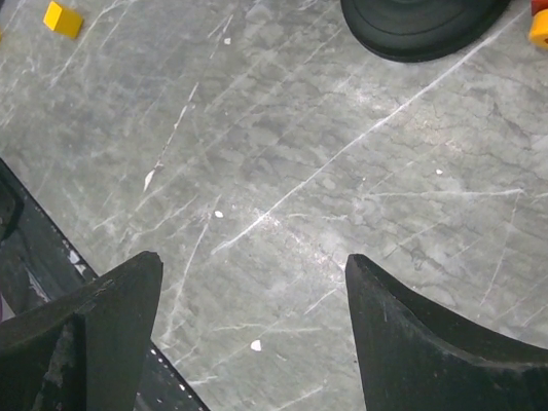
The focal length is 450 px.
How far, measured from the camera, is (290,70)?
335 millimetres

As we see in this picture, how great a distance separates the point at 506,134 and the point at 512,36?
5.7 cm

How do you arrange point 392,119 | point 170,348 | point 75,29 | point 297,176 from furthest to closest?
point 75,29, point 170,348, point 297,176, point 392,119

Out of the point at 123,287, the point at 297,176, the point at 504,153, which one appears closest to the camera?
the point at 123,287

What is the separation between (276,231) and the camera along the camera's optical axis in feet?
1.098

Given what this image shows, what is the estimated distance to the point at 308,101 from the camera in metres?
0.326

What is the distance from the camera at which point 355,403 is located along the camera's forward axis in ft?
0.972

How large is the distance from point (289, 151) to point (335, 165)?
0.129 ft

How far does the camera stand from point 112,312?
0.105 meters

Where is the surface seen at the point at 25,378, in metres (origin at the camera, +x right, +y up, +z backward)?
(-0.039, -0.027, -0.068)

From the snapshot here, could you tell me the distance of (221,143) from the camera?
0.366m

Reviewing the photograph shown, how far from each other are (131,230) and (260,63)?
0.194 metres

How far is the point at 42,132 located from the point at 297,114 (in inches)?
12.85

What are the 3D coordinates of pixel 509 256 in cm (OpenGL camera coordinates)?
(13.4, -2.9, -25.5)

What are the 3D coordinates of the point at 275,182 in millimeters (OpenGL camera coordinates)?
(1, 17, -337)

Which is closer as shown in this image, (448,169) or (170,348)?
(448,169)

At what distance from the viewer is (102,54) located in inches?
17.75

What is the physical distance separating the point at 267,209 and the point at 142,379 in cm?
19.8

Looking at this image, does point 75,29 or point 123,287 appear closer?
point 123,287

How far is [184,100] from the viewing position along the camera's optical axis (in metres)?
0.389

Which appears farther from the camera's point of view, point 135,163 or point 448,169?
point 135,163

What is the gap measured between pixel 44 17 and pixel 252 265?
1.158 feet

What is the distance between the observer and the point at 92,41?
0.460 meters
